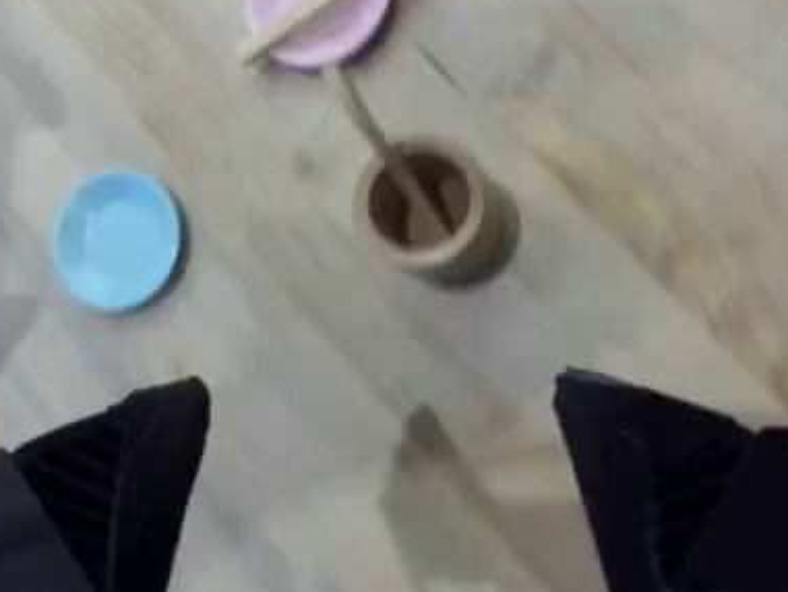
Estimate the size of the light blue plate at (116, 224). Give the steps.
Physical span ≈ 7.7 cm
Edges: (117, 170), (117, 311)
Span in the image = 311 − 170 = 141 px
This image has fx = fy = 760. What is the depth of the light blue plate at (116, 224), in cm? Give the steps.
Depth = focal length × physical span / span in the image = 760 × 7.7 / 141 = 41.5 cm
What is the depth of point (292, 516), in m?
0.391
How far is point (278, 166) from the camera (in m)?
0.398
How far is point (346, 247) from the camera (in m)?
0.387
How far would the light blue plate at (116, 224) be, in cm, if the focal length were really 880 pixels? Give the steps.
Depth = focal length × physical span / span in the image = 880 × 7.7 / 141 = 48.1 cm
